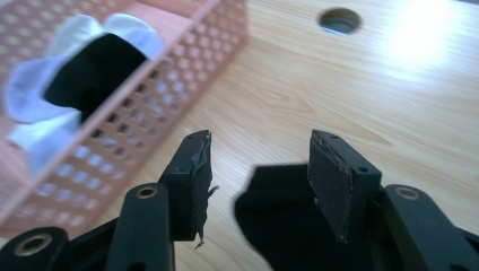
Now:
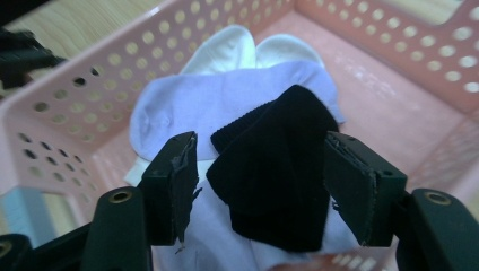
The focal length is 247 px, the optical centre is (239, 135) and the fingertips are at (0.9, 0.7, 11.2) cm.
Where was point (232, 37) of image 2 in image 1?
[82, 25]
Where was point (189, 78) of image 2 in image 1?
[53, 61]
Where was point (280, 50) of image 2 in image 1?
[121, 26]
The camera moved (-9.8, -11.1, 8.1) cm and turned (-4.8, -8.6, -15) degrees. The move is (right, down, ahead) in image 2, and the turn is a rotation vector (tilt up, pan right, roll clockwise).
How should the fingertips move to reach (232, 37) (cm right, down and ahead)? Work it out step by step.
In image 1: (82, 25)
Lens distortion: small
With the camera's turn undone = (82, 25) rotated by (4.8, 8.6, 15) degrees = (158, -24)
Disparity in x = 158 − 232 = -74 px
Pixels from centre = 158 − 239 = -81 px
Depth = (focal length × move right − pixels from centre × move ahead) / disparity = (247 × (-9.8) − (-81) × 8.1) / (-74) = (-2420.6 − (-656.1)) / (-74) = -1764.5 / (-74) = 23.8 cm
Right of the camera = (x − centre x) × depth / focal length = (232 − 239) × 23.8 / 247 = -0.7 cm
Down from the camera = (y − centre y) × depth / focal length = (37 − 135) × 23.8 / 247 = -9.4 cm
Offset = (right, down, depth) − fingertips = (-0.7, -9.4, 23.8) − (0.9, 0.7, 11.2) = (-1.6, -10.1, 12.6) cm
Would closing now pinch that exact spot? no
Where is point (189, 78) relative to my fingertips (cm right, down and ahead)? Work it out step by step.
In image 1: (53, 61)
Lens distortion: small
With the camera's turn undone = (53, 61) rotated by (4.8, 8.6, 15) degrees = (126, 7)
Disparity in y = 7 − 78 = -71 px
Pixels from centre = 7 − 135 = -128 px
Depth = (focal length × move down − pixels from centre × move ahead) / disparity = (247 × (-11.1) − (-128) × 8.1) / (-71) = (-2741.7 − (-1036.8)) / (-71) = -1704.9 / (-71) = 24.0 cm
Right of the camera = (x − centre x) × depth / focal length = (189 − 239) × 24.0 / 247 = -4.9 cm
Down from the camera = (y − centre y) × depth / focal length = (78 − 135) × 24.0 / 247 = -5.5 cm
Offset = (right, down, depth) − fingertips = (-4.9, -5.5, 24.0) − (0.9, 0.7, 11.2) = (-5.8, -6.2, 12.8) cm
Would closing now pinch that exact spot? no
